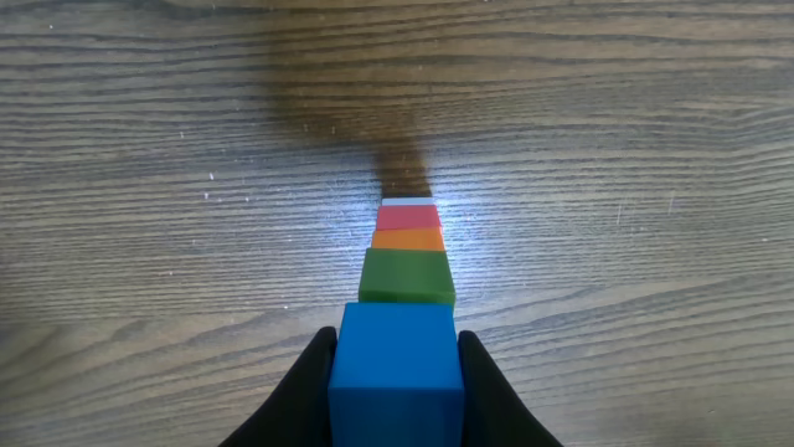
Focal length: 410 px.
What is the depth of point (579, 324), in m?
0.234
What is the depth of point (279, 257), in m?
0.217
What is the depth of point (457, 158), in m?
0.199
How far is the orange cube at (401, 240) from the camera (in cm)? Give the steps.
True size ≈ 2.3 cm
Edge pixels: (372, 240), (442, 240)
Size in pixels = 442 - 372 = 70 px
Distance = focal length · true size / size in pixels = 410 · 2.3 / 70 = 13.5 cm
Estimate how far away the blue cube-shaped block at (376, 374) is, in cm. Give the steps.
True size ≈ 2.4 cm
Edge pixels: (331, 374), (460, 374)
Size in pixels = 460 - 331 = 129 px
Distance = focal length · true size / size in pixels = 410 · 2.4 / 129 = 7.6 cm
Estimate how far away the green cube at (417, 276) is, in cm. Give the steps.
True size ≈ 2.5 cm
Edge pixels: (363, 275), (452, 278)
Size in pixels = √((452 - 363)² + (278 - 275)²) = 89 px
Distance = focal length · true size / size in pixels = 410 · 2.5 / 89 = 11.5 cm
